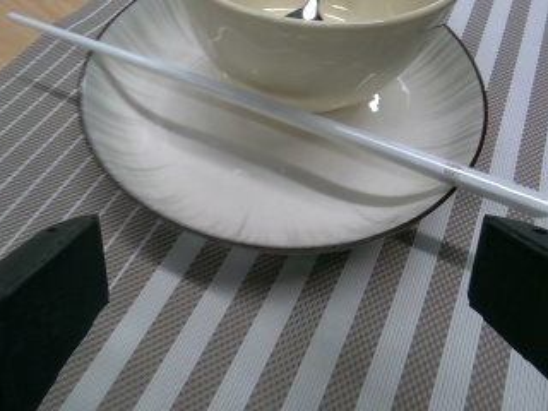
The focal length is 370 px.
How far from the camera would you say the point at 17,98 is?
19.6 cm

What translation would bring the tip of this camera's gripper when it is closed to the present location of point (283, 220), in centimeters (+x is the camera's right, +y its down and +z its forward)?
(0.2, 0.0, 4.5)

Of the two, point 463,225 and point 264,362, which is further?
point 463,225

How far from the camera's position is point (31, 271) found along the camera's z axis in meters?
0.060

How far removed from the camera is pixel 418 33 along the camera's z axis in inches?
5.26

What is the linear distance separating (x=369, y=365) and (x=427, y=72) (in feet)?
0.485

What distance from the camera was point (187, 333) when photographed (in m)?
0.140

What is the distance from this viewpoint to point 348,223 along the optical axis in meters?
0.154

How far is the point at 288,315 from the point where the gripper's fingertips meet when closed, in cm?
5.0

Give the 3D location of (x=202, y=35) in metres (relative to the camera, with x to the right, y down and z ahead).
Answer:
(-0.029, -0.069, 0.148)

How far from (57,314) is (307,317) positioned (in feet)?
0.324

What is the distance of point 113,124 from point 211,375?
115 mm

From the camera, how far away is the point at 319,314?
0.148 metres

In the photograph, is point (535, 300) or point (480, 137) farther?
point (480, 137)

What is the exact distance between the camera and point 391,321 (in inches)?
5.84

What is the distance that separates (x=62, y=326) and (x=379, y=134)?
16.0 cm

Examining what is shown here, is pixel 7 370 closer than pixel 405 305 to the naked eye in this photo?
Yes

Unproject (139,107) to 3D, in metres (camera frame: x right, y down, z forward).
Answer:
(-0.067, -0.049, 0.182)

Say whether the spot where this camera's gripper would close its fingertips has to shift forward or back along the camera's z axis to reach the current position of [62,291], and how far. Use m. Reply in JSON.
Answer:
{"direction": "back", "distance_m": 0.044}

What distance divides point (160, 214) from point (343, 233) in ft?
0.223

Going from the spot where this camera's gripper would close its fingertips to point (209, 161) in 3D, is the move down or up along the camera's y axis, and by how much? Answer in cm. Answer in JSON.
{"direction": "up", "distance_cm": 2.7}

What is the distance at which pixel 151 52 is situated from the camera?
196mm

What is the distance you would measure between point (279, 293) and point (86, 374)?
7.7 centimetres

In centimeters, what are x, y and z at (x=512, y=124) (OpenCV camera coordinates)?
(12.8, -4.4, 20.7)

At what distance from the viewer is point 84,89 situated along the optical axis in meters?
0.157

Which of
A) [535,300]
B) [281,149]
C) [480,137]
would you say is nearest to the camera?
[535,300]

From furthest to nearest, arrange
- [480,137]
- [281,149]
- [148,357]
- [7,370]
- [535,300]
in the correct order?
[281,149] > [480,137] > [148,357] > [535,300] > [7,370]
